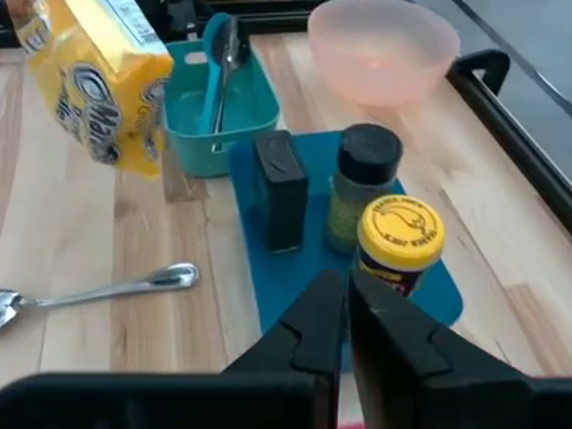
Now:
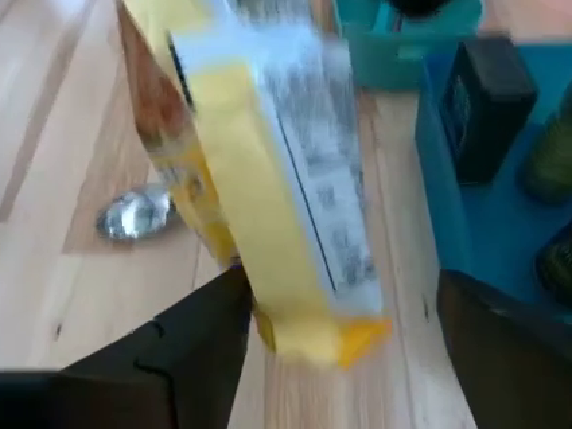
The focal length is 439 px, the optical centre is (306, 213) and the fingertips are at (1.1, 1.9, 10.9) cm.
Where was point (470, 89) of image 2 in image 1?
[262, 176]
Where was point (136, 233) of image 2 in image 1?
out of view
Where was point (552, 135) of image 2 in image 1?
[333, 203]
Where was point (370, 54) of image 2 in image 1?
[193, 152]
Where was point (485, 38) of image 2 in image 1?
[278, 130]
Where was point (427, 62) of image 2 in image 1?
[230, 156]
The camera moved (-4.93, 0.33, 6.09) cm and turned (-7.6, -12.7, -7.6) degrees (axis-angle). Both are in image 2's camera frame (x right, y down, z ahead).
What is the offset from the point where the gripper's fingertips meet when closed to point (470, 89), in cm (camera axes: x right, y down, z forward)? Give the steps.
Match in image 1: (262, 176)
Lens distortion: small
Without the rotation = (262, 176) rotated by (7.6, 12.7, 7.6) degrees = (369, 117)
Parallax in x = 369 - 470 = -101 px
Pixels from centre = 369 - 306 = 63 px
Depth = (focal length * move right - pixels from centre * move ahead) / parallax = (439 * (-4.93) - 63 * 6.09) / (-101) = (-2164.27 - 383.67) / (-101) = -2547.94 / (-101) = 25.2 cm
Right of the camera = (x - centre x) * depth / focal length = (470 - 306) * 25.2 / 439 = 9.4 cm
Down from the camera = (y - centre y) * depth / focal length = (89 - 213) * 25.2 / 439 = -7.1 cm
From the fingertips = (right, down, depth) - fingertips = (9.4, -7.1, 25.2) - (1.1, 1.9, 10.9) = (8.3, -9.0, 14.3) cm
Is that point where the fingertips would close? no
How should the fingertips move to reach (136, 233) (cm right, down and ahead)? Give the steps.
Match in image 1: out of view, so can't triangulate
Estimated depth ≈ 27.8 cm
Right of the camera = (x - centre x) * depth / focal length = (136 - 306) * 27.8 / 439 = -10.8 cm
Down from the camera = (y - centre y) * depth / focal length = (233 - 213) * 27.8 / 439 = 1.3 cm
From the fingertips = (right, down, depth) - fingertips = (-10.8, 1.3, 27.8) - (1.1, 1.9, 10.9) = (-11.9, -0.6, 16.9) cm
Is that point where the fingertips would close? no
